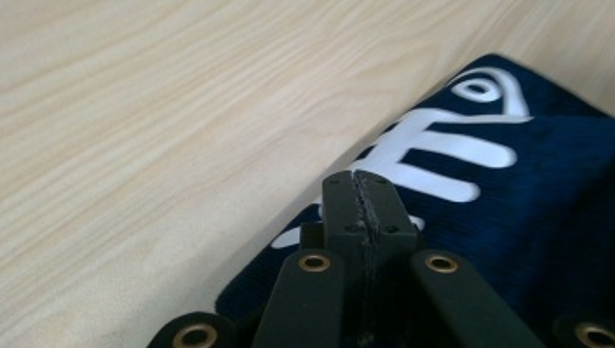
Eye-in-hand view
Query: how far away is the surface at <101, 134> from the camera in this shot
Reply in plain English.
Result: Close to 185mm.
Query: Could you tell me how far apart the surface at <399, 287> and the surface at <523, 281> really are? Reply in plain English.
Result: About 85mm.
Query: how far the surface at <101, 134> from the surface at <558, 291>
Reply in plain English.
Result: It's about 207mm.
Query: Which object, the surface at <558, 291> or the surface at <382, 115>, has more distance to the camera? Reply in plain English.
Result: Looks like the surface at <382, 115>.
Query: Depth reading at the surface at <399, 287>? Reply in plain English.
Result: That's 80mm.
